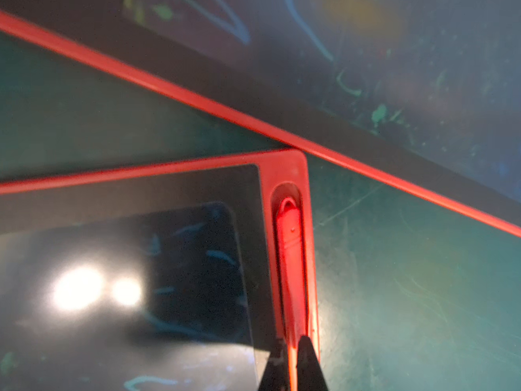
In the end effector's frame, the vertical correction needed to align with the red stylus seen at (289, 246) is 1.3 in up.
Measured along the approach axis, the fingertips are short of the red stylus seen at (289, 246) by 0.3 in.
